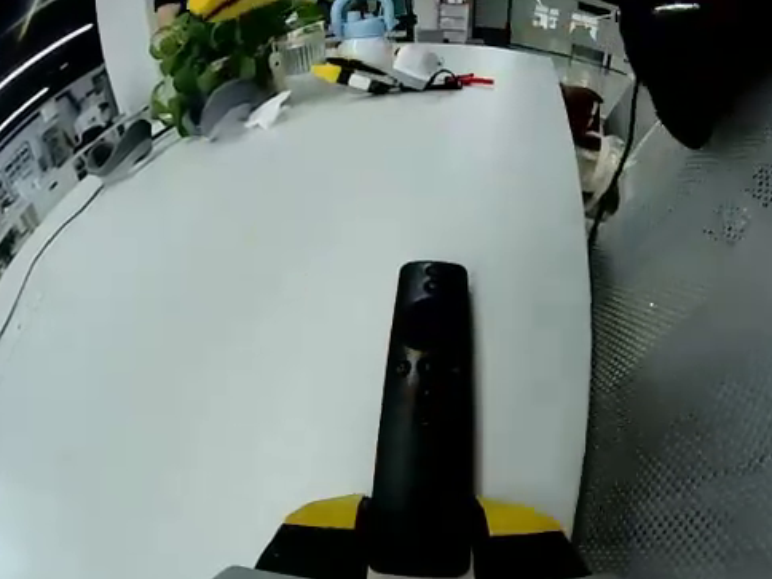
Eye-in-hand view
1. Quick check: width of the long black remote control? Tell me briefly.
I'd estimate 35 millimeters.
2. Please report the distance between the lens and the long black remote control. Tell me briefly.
97 millimeters, roughly.
